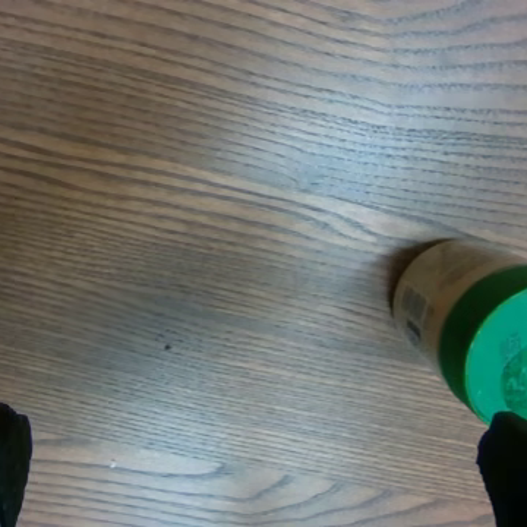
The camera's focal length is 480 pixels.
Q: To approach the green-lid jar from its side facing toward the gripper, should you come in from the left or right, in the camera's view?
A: Left
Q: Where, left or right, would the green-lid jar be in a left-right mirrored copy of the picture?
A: Left
